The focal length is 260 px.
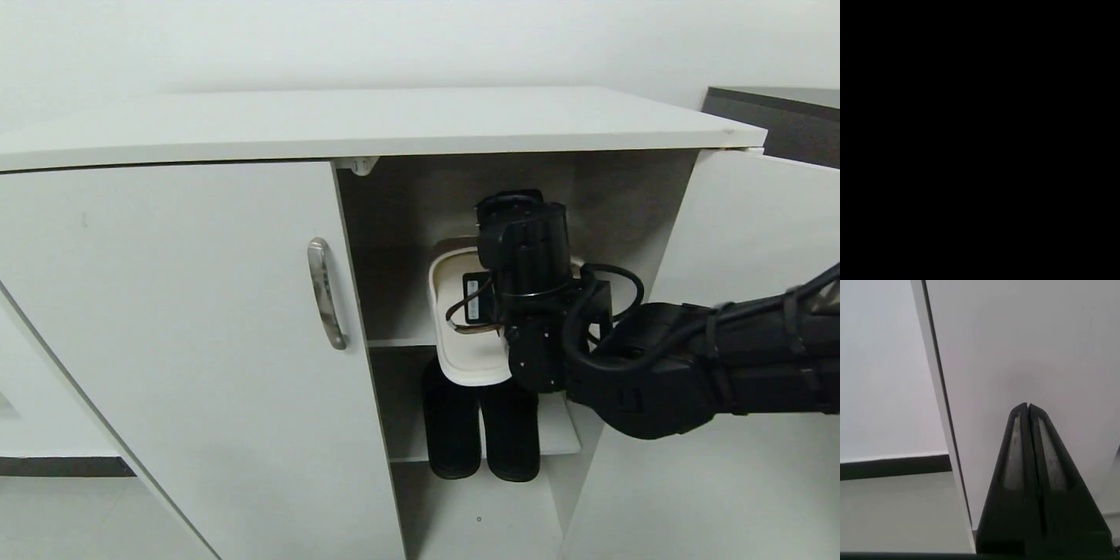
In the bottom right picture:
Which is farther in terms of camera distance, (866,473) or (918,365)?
(866,473)

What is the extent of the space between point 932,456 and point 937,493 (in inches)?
3.84

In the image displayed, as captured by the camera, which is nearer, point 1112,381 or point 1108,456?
point 1112,381

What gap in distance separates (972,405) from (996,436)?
0.054 m

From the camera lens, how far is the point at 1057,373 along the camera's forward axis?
250 millimetres

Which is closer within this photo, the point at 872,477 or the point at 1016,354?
the point at 1016,354

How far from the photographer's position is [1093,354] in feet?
0.785

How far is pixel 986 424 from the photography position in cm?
28.5

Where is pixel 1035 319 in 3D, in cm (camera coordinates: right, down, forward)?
(4.8, -8.6, 21.4)

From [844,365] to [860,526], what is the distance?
0.377m

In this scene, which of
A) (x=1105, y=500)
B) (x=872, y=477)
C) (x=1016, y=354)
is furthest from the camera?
(x=872, y=477)

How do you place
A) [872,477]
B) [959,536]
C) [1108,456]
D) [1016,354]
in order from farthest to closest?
[872,477]
[959,536]
[1108,456]
[1016,354]

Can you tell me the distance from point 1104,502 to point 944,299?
46.7 centimetres

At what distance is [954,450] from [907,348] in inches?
11.36

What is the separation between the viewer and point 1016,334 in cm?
22.2

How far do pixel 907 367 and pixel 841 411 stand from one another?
196mm

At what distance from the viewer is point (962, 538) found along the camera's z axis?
586 millimetres

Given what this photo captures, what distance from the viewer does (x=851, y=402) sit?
58.6cm

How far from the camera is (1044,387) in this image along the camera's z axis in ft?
0.852

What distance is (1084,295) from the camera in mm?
204

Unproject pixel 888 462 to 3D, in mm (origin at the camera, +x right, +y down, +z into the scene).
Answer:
(-238, 114, 697)

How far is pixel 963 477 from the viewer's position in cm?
34.1

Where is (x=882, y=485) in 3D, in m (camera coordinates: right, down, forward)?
(-0.259, 0.175, 0.710)
